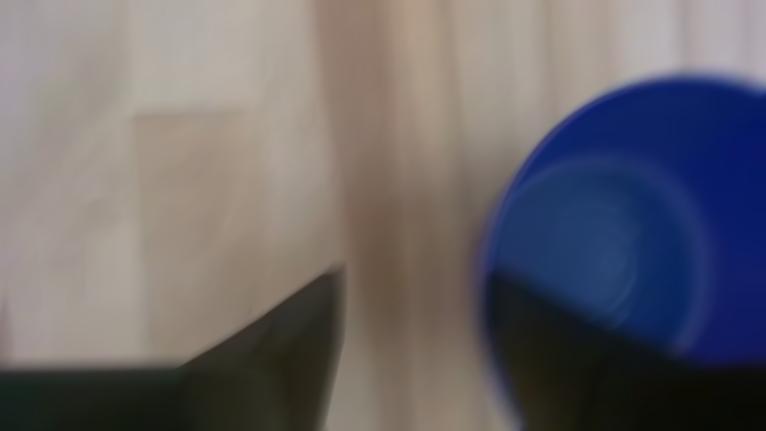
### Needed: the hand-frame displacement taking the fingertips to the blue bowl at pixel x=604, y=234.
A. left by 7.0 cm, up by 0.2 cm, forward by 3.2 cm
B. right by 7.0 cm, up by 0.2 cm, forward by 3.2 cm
B.

